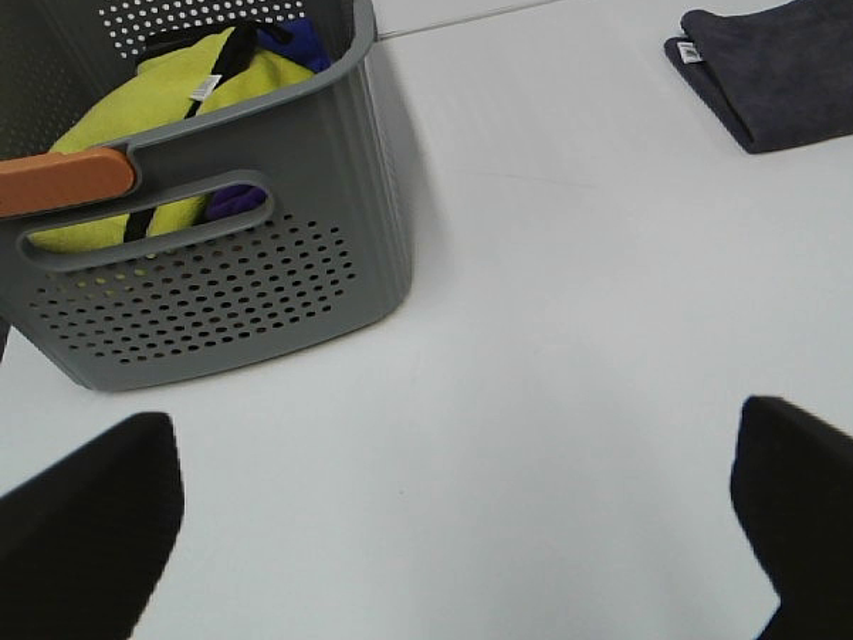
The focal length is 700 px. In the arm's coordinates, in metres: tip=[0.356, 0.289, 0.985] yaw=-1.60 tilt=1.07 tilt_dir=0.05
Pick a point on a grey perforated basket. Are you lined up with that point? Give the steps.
Grey perforated basket: at (243, 285)
Where the gripper would land if it went straight down: below the picture
Gap right in the picture ≈ -0.130 m
Gap up in the picture ≈ 0.182 m
Picture right, in the arm's axes = (cos(yaw), sin(yaw)) = (cos(-1.60), sin(-1.60)) = (-0.029, -1.000)
Picture up, in the arm's axes = (-sin(yaw), cos(yaw)) = (1.000, -0.029)
Move = gap right * picture right + gap up * picture up = -0.130 * (-0.029, -1.000) + 0.182 * (1.000, -0.029) = (0.186, 0.125) m
Target = tip + move = (0.356, 0.289) + (0.186, 0.125) = (0.542, 0.414) m
Length of the move = sqrt(0.186^2 + 0.125^2) = 0.224 m
Lined up (within 0.02 m)? 0.224 >= 0.02, so no
